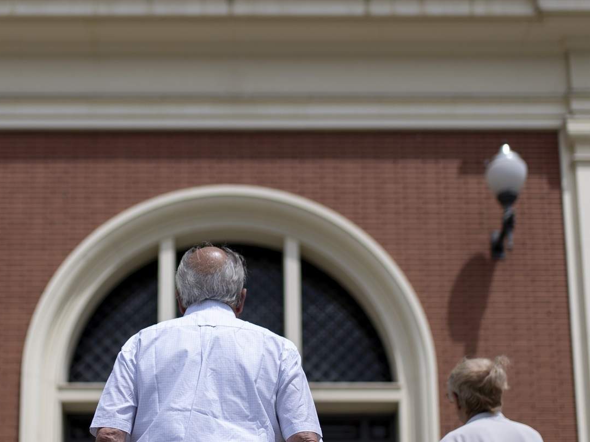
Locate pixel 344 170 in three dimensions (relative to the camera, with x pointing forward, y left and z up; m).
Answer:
(9.89, -0.38, 0.39)

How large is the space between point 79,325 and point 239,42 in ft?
8.29

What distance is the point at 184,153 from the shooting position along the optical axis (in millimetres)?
9843

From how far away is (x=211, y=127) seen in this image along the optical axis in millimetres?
9863

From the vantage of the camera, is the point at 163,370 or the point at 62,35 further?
the point at 62,35

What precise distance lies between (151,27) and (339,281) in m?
2.46

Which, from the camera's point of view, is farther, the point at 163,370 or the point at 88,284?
the point at 88,284

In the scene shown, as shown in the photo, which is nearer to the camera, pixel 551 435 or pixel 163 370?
pixel 163 370

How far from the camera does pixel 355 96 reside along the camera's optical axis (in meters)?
9.95

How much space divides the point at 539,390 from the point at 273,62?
3.19m

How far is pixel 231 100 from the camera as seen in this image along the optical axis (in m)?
9.88

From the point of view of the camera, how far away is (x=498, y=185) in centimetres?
929

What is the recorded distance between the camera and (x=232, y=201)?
981 cm

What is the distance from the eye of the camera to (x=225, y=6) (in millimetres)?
9626

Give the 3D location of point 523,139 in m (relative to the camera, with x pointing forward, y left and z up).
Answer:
(10.02, -1.76, 0.63)

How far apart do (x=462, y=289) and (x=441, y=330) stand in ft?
1.17

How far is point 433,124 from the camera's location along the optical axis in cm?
996

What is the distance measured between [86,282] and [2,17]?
2115 millimetres

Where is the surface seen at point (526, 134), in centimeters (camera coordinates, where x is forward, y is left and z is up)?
(1003, -178, 68)

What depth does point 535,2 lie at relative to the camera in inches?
385

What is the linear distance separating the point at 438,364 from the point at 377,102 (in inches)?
81.9
